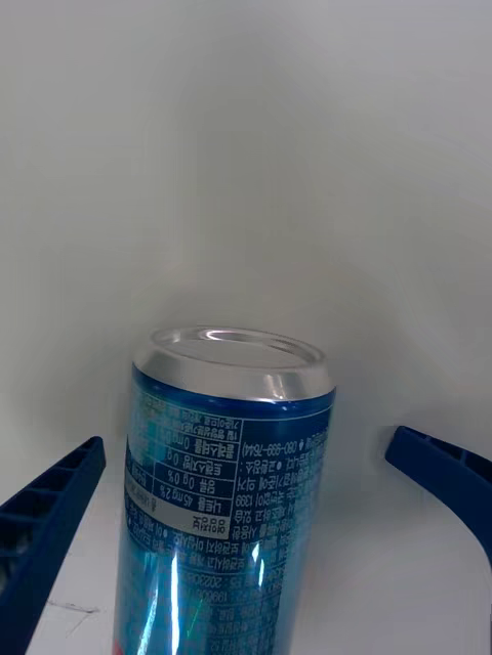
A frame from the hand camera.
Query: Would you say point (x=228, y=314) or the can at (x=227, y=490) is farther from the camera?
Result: Point (x=228, y=314) is more distant.
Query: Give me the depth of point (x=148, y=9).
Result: Roughly 12.4 cm.
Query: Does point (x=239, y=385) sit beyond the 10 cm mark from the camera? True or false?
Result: false
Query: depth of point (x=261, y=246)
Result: Maybe 12.8 cm.
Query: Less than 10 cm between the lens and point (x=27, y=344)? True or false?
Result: false
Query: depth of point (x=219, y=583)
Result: It's about 9.0 cm away.
